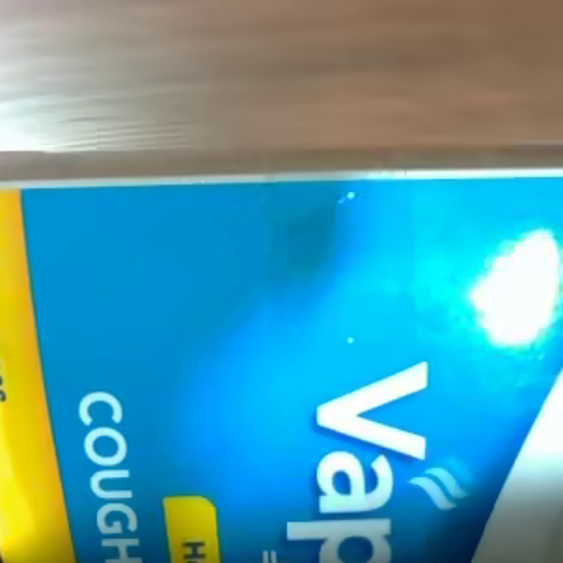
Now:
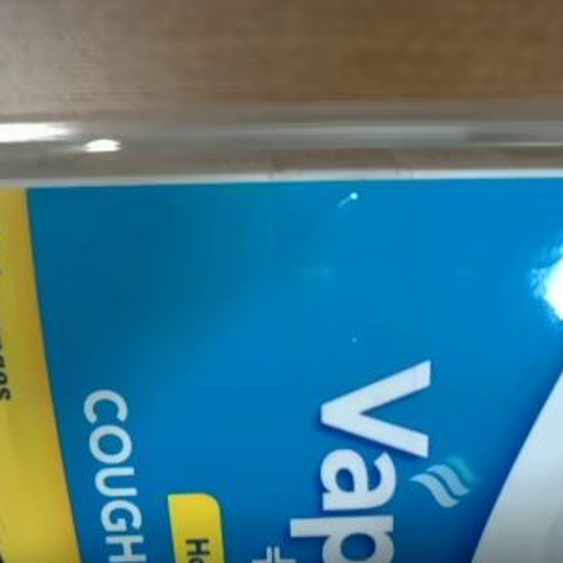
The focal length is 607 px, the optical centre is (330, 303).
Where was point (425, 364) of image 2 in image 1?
moved
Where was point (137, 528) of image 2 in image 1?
moved
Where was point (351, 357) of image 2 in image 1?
moved
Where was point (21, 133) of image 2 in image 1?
out of view
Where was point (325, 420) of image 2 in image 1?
moved
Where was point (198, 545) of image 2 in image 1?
moved
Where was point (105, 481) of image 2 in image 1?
moved
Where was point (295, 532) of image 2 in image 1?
moved
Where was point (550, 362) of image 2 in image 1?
moved
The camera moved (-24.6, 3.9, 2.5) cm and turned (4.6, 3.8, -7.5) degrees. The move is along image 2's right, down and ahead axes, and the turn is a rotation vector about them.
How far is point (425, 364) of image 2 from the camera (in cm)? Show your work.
Same point in image 1: it moved, so can't triangulate
Depth ≈ 6.1 cm
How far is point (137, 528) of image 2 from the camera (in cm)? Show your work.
Same point in image 1: it moved, so can't triangulate
Depth ≈ 6.6 cm
